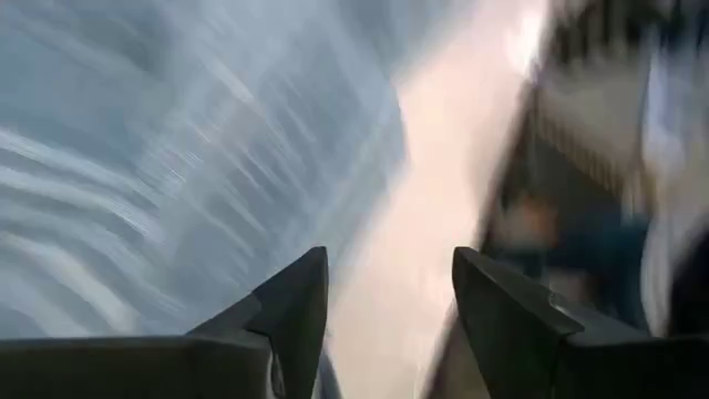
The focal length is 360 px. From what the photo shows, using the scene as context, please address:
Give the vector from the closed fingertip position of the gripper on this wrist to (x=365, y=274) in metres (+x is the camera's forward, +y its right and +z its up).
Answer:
(0.270, -0.002, -0.056)

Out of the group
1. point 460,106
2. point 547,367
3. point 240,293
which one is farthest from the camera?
point 460,106

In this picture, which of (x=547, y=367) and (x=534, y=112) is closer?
(x=547, y=367)

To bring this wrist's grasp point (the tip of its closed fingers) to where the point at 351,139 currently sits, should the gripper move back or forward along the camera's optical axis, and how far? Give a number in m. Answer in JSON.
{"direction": "forward", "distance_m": 0.273}

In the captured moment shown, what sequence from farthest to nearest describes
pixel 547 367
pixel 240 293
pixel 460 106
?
pixel 460 106
pixel 240 293
pixel 547 367

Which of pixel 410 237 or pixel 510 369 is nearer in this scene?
pixel 510 369

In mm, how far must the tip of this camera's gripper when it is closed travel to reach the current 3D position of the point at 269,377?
58

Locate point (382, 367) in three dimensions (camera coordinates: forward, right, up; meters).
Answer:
(0.381, 0.027, -0.175)

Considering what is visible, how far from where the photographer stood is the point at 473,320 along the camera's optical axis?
91 mm

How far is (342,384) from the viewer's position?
36.2cm

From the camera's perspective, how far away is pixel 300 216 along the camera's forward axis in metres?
0.353

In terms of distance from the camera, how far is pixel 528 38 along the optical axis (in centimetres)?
51.0

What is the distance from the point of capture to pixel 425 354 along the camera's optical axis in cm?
40.3

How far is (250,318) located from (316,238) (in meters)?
0.296

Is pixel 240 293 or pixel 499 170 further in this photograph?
pixel 499 170

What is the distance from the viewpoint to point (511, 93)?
48.8 centimetres

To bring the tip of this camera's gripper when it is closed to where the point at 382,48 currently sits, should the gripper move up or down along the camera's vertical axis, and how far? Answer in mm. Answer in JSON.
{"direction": "up", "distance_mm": 196}

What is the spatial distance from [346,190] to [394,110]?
112 mm

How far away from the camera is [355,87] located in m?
0.389

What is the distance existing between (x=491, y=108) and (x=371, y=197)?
0.710ft

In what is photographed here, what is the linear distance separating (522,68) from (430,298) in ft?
1.131

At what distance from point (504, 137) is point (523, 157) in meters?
0.042

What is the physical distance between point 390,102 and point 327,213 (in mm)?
148

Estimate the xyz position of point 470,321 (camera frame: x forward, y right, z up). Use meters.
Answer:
(0.094, 0.029, -0.031)

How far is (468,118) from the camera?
0.453 metres

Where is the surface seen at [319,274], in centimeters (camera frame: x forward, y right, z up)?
(8.8, -0.9, -1.7)

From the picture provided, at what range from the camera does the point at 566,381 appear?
0.057 meters
